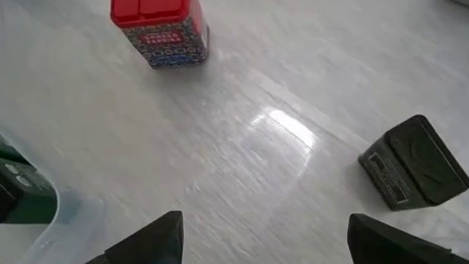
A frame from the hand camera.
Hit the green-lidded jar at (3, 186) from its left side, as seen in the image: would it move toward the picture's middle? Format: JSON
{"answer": "yes"}
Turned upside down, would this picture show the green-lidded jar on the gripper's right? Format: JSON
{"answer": "yes"}
